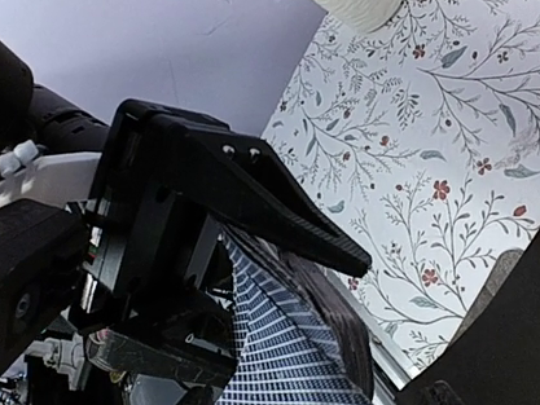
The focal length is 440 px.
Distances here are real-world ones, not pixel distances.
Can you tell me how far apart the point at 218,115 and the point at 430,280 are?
0.465 metres

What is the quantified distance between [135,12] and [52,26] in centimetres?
12.5

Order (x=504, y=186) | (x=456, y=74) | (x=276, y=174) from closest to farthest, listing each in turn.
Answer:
(x=276, y=174)
(x=504, y=186)
(x=456, y=74)

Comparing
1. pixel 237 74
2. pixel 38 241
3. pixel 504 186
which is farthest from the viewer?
pixel 237 74

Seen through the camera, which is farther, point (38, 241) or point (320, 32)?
point (320, 32)

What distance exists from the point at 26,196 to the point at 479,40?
0.392m

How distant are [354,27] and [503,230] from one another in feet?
1.063

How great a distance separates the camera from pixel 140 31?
0.599 meters

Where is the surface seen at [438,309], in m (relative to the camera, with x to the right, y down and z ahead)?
(0.136, 0.089, 0.335)

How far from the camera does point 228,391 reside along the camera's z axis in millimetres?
153

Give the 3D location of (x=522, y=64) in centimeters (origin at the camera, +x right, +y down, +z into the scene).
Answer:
(21.3, -11.7, 31.8)

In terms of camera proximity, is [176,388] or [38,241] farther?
[176,388]

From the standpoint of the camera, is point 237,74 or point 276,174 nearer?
point 276,174

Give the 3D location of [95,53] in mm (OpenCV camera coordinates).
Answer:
(-261, -214, 591)

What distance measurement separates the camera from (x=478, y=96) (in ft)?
1.156

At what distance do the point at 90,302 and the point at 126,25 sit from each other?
1.740 ft

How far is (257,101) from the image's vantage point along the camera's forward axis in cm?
71.5

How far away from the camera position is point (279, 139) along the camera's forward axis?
62.5cm

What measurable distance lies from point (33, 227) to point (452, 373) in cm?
30.1

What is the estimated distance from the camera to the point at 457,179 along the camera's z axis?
0.353 metres

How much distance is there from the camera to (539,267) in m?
0.268

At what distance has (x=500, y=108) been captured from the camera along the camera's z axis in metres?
0.331

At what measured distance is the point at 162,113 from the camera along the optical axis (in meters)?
0.156
